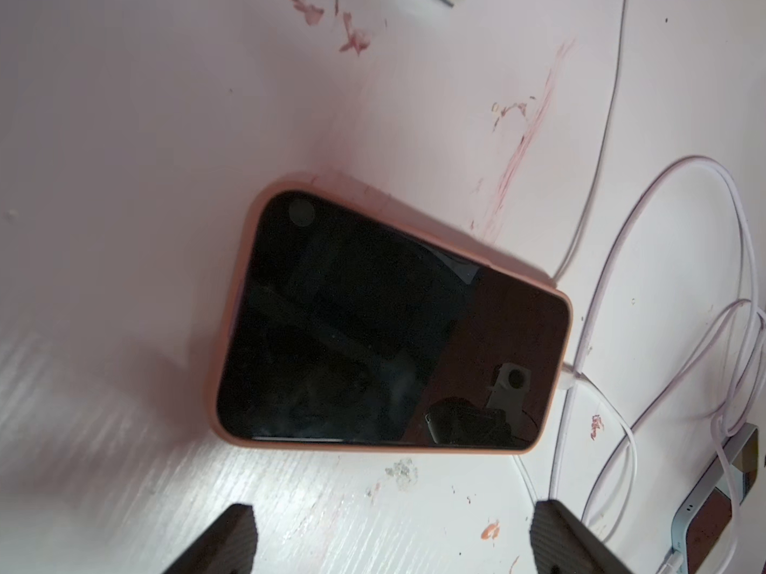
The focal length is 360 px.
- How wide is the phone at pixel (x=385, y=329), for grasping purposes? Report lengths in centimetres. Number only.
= 7.7
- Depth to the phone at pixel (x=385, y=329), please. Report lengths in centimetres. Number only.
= 12.9
